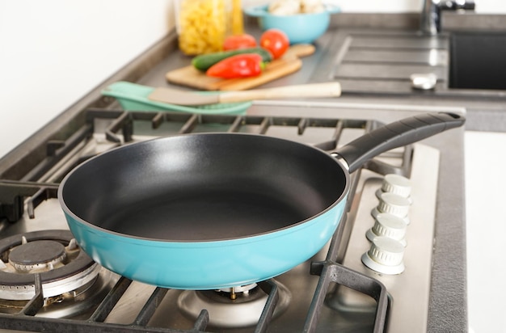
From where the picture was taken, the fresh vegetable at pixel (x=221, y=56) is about 2.05 meters away.
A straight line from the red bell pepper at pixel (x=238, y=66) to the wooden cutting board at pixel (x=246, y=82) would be 0.04 meters long.
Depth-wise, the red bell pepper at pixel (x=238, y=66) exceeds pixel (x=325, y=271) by 0.68 meters.
